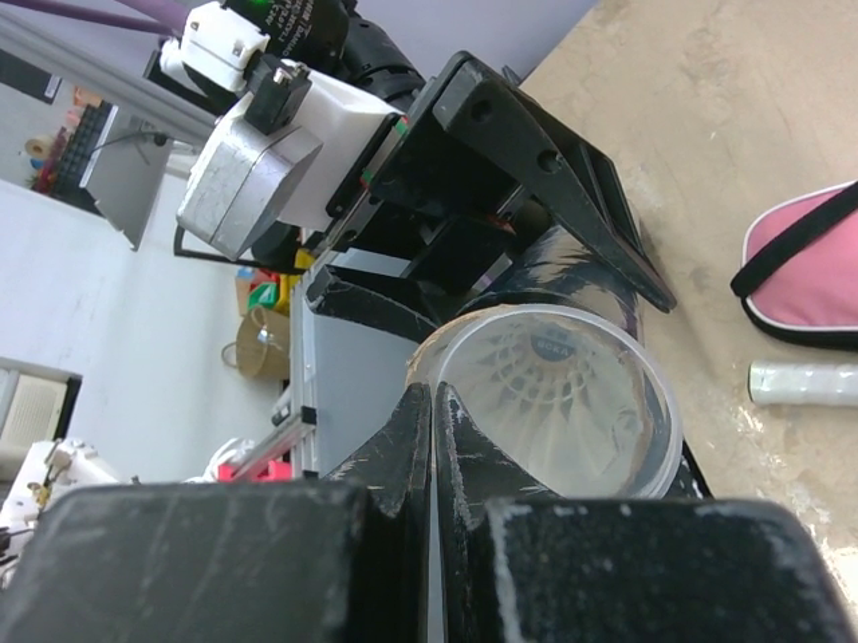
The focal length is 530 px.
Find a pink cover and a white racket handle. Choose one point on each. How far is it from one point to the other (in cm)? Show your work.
Pink cover: at (811, 295), depth ~ 34.1 cm
White racket handle: at (826, 385), depth ~ 32.4 cm
Gap in the image plane ~ 5.7 cm
Depth gap = 34.1 - 32.4 = 1.7 cm
Distance = sqrt(gap in the image plane**2 + depth gap**2) = sqrt(5.7**2 + 1.7**2) = 5.9 cm
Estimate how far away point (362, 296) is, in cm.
22.3
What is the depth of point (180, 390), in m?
2.341
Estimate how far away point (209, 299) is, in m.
2.705
